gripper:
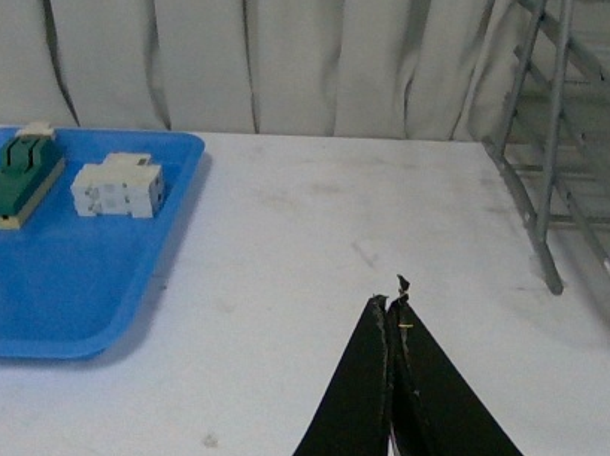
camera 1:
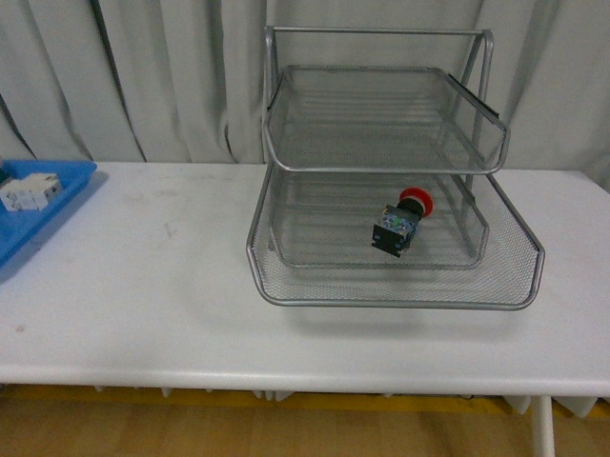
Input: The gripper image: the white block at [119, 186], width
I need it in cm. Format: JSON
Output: {"value_cm": 8.2}
